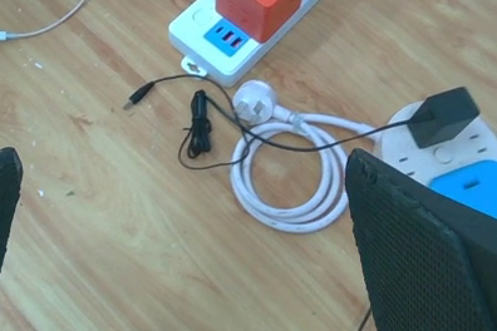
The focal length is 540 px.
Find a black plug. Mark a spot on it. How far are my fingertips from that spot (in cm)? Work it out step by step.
Where the fingertips would meet: at (181, 160), depth ≈ 14.9 cm
Black plug: at (443, 115), depth ≈ 40.5 cm
Ahead = object depth - fingertip depth = 40.5 - 14.9 = 25.6 cm
Right of the fingertips ≈ 18.6 cm
Down from the fingertips ≈ 0.0 cm
Total distance = √(ahead² + right² + down²) = √(25.6² + 18.6² + 0.0²) = 31.6 cm
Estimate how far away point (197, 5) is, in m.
0.510
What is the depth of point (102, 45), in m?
0.524
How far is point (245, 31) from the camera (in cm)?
49.4
